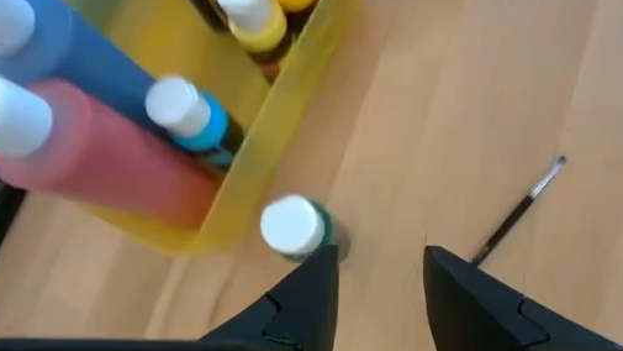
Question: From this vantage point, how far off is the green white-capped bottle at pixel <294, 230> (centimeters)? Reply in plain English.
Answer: The distance between the lens and the green white-capped bottle at pixel <294, 230> is 18.3 centimeters.

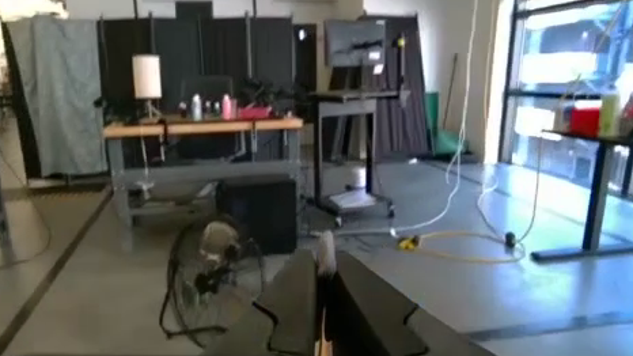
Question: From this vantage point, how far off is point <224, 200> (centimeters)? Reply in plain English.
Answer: The distance between the lens and point <224, 200> is 258.2 centimeters.

